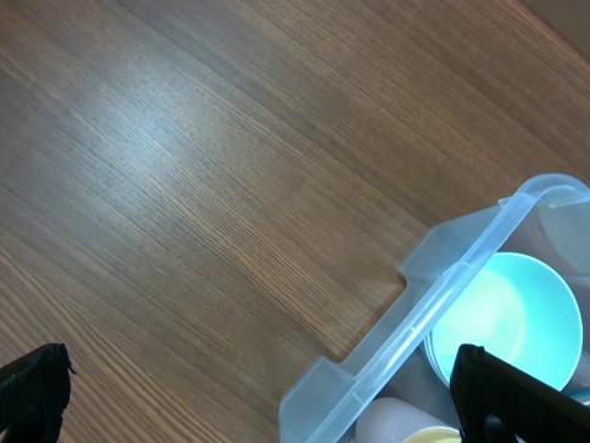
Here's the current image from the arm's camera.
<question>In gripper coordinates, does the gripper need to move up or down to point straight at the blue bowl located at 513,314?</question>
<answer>down</answer>
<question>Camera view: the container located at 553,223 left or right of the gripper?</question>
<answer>right</answer>
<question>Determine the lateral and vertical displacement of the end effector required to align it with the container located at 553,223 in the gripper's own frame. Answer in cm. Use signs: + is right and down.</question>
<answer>(19.9, 4.8)</answer>
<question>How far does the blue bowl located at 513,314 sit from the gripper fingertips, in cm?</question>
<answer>33.3</answer>
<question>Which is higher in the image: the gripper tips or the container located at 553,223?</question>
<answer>the container located at 553,223</answer>
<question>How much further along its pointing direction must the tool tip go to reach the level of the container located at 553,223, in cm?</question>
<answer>17.3</answer>
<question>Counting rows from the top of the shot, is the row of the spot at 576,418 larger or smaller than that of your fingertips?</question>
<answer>larger</answer>
